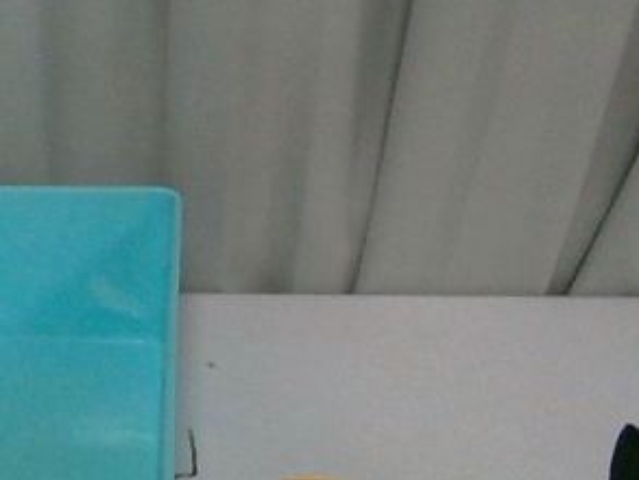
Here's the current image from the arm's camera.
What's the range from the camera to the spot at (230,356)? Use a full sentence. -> The z-distance from the camera to the spot at (230,356) is 52.2 cm.
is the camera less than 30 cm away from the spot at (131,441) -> No.
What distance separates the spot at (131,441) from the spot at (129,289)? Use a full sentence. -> The actual distance between the spot at (131,441) and the spot at (129,289) is close to 9.4 cm.
